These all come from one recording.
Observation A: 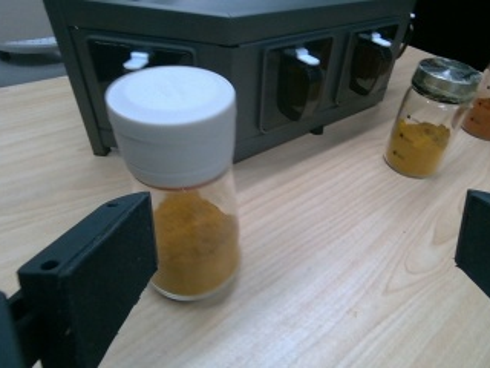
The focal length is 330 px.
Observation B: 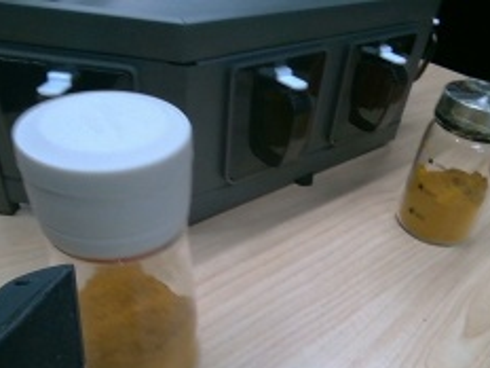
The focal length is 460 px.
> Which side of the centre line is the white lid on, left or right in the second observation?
left
